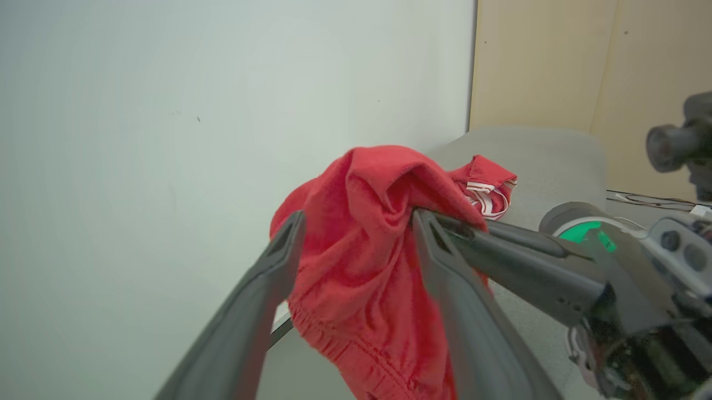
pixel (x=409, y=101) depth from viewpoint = 1.07 meters.
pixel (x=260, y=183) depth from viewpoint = 0.60 meters.
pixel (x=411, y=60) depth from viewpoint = 1.02 meters.
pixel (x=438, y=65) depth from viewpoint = 1.13 meters.
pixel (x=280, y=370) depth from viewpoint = 0.64 meters.
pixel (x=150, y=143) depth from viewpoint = 0.42 meters.
